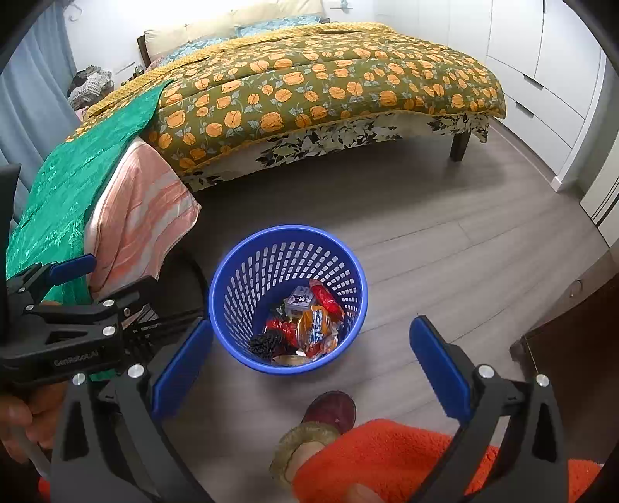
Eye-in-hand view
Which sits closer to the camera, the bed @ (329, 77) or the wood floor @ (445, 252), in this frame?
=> the bed
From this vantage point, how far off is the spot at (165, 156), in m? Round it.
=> 0.46 m
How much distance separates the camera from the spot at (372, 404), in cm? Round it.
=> 46 cm
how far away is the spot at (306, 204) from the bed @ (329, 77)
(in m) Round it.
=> 0.42 m
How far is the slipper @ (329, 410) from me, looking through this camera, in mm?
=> 408 mm
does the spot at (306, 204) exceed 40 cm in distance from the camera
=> yes
